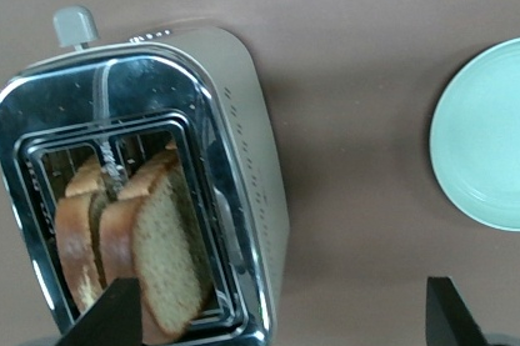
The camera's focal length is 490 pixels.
Query: Which side of the frame should the arm head for if it wants to touch the slice seen at [150, 232]: left or right?
Result: Left
Query: Which side of the slice seen at [150, 232] do I put my fingers on to slide it farther from the gripper, right or left, in the camera view?
Result: Right
